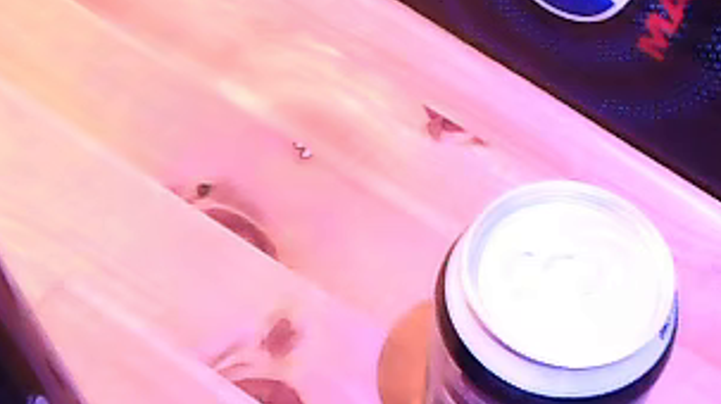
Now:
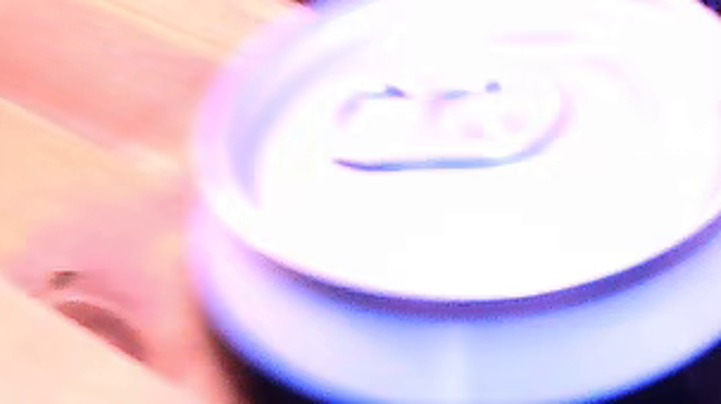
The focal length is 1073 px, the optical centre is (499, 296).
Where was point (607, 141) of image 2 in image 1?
[618, 291]
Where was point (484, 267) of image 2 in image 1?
[579, 348]
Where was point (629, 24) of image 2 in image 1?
[624, 227]
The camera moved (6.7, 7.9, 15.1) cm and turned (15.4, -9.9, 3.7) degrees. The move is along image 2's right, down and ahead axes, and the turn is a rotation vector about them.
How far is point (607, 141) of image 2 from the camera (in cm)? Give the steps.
Match in image 1: (618, 291)
Lens distortion: small
Corrected for the turn = (618, 291) rotated by (-15.4, 9.9, -3.7) degrees = (829, 577)
Disparity in y = 577 - 141 = 436 px
Pixels from centre = 577 - 296 = 281 px
Depth = (focal length · move down - pixels from centre · move ahead) / disparity = (1073 · 7.9 - 281 · 15.1) / 436 = (8476.7 - 4243.1) / 436 = 4233.6 / 436 = 9.7 cm
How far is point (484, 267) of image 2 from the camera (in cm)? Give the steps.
Match in image 1: (579, 348)
Lens distortion: small
Corrected for the turn = (579, 348) rotated by (-15.4, 9.9, -3.7) degrees = (793, 643)
Disparity in y = 643 - 267 = 376 px
Pixels from centre = 643 - 296 = 347 px
Depth = (focal length · move down - pixels from centre · move ahead) / disparity = (1073 · 7.9 - 347 · 15.1) / 376 = (8476.7 - 5239.7) / 376 = 3237 / 376 = 8.6 cm
